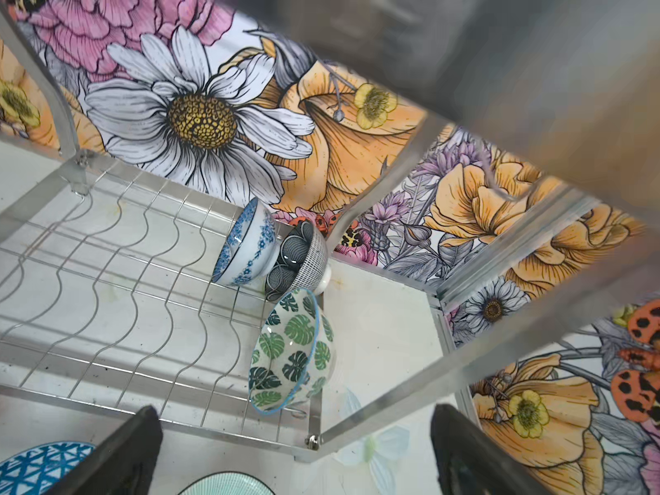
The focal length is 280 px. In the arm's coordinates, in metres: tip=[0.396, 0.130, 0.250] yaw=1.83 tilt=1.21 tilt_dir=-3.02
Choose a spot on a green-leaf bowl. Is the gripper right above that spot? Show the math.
Green-leaf bowl: pixel (292, 351)
Going straight down, the gripper lands at: (214, 479)
Gap right in the picture: about 0.074 m
Gap up in the picture: about 0.121 m
Picture right, in the arm's axes = (cos(yaw), sin(yaw)) = (cos(1.83), sin(1.83)) = (-0.256, 0.967)
Picture up, in the arm's axes = (-sin(yaw), cos(yaw)) = (-0.967, -0.256)
Move = gap right * picture right + gap up * picture up = 0.074 * (-0.256, 0.967) + 0.121 * (-0.967, -0.256) = (-0.136, 0.041) m
New position = tip + move = (0.396, 0.130) + (-0.136, 0.041) = (0.260, 0.171) m
Length of the move = sqrt((-0.136)^2 + 0.041^2) = 0.142 m
Lined up (within 0.02 m)? 0.142 >= 0.02, so no
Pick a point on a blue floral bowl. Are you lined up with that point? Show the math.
Blue floral bowl: pixel (247, 250)
Going straight down, the gripper lands at: (214, 479)
Gap right in the picture: about -0.005 m, after correcting for the viewing angle (in raw pixels, the point is right of the landing spot)
Gap up in the picture: about 0.191 m
Picture right, in the arm's axes = (cos(yaw), sin(yaw)) = (cos(1.83), sin(1.83)) = (-0.256, 0.967)
Picture up, in the arm's axes = (-sin(yaw), cos(yaw)) = (-0.967, -0.256)
Move = gap right * picture right + gap up * picture up = -0.005 * (-0.256, 0.967) + 0.191 * (-0.967, -0.256) = (-0.183, -0.054) m
New position = tip + move = (0.396, 0.130) + (-0.183, -0.054) = (0.213, 0.076) m
Length of the move = sqrt((-0.183)^2 + (-0.054)^2) = 0.191 m
Lined up (within 0.02 m)? 0.191 >= 0.02, so no
